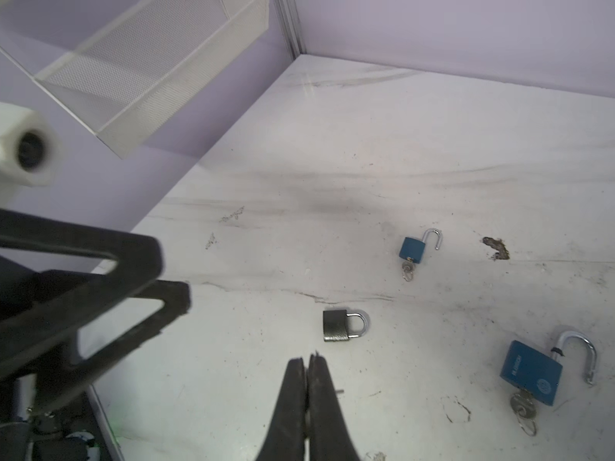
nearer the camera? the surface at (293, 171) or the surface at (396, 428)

Pretty sure it's the surface at (396, 428).

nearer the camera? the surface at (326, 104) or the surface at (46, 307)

Pretty sure it's the surface at (46, 307).

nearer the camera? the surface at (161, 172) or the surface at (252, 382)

Pretty sure it's the surface at (252, 382).

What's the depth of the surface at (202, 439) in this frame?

I'd estimate 29.1 centimetres.

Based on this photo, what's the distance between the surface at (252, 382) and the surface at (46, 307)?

Roughly 26.8 centimetres.

